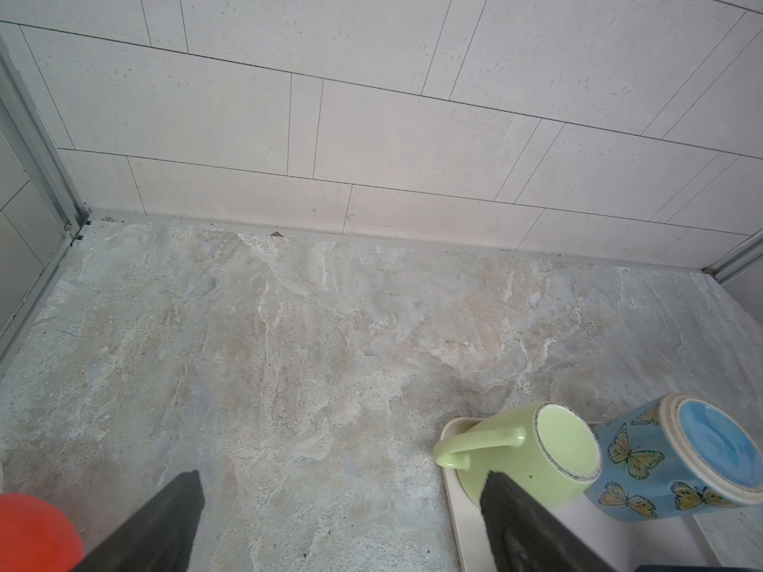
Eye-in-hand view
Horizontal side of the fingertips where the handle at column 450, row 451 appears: right
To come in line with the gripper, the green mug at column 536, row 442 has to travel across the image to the left.
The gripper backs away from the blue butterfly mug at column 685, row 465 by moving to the left.
